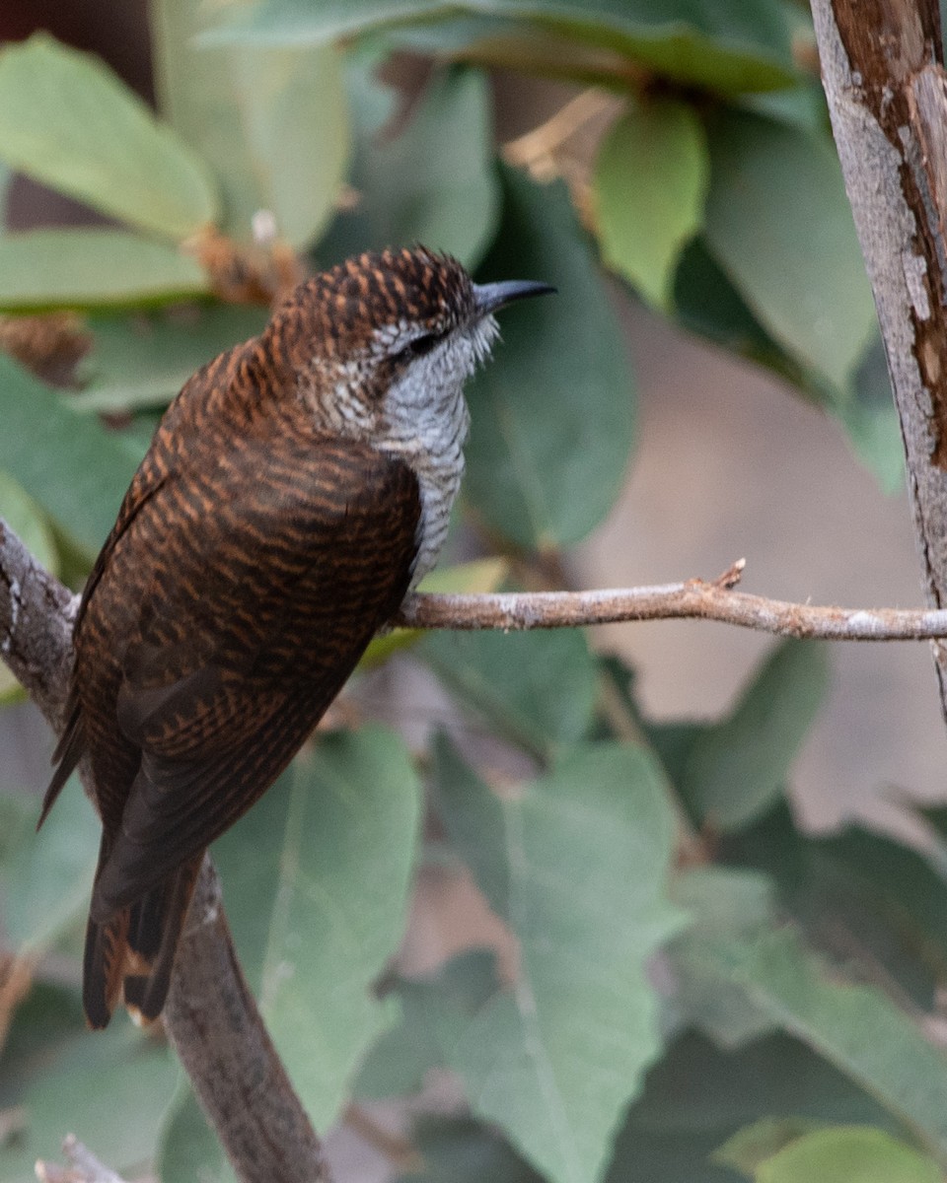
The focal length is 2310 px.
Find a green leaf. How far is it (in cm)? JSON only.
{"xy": [325, 904], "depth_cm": 57.1}
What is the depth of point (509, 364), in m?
0.647
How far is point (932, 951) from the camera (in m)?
0.660
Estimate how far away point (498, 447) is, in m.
0.639
